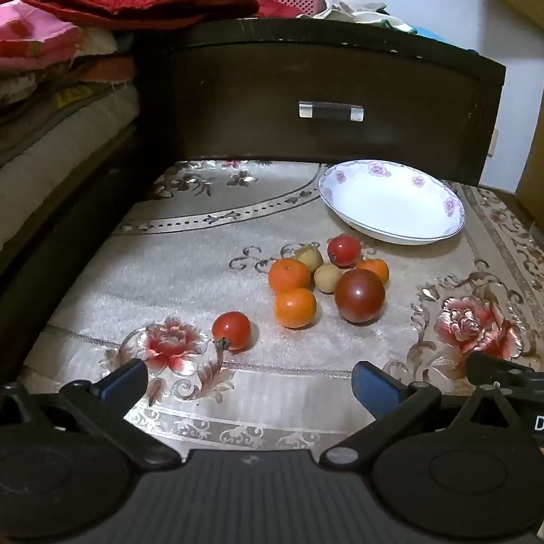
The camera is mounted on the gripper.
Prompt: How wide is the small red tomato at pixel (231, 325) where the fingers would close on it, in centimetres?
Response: about 2.8 centimeters

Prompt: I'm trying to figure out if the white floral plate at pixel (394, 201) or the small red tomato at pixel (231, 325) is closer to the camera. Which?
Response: the small red tomato

